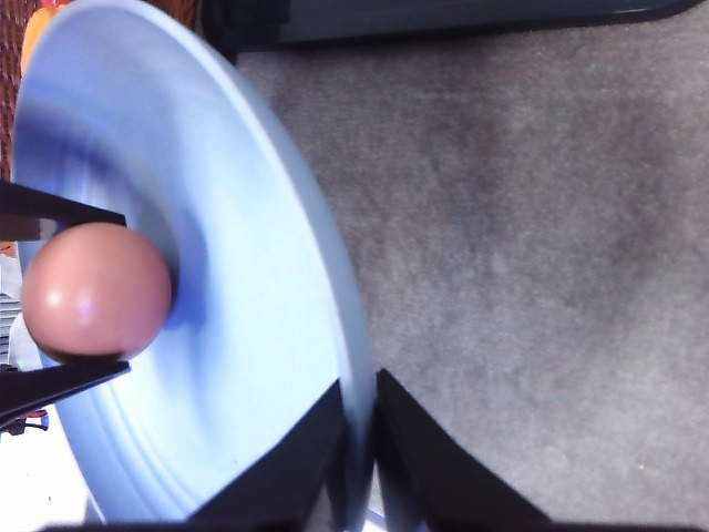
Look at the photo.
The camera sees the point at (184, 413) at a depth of 8 in.
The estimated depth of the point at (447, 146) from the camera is 8 in.
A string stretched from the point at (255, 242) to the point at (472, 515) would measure 4 in.
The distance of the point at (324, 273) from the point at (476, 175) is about 5 in.
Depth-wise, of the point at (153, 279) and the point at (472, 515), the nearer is the point at (472, 515).
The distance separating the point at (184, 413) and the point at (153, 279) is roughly 2 in.
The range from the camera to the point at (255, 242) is 6 in.
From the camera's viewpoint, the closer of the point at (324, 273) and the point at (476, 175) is the point at (324, 273).
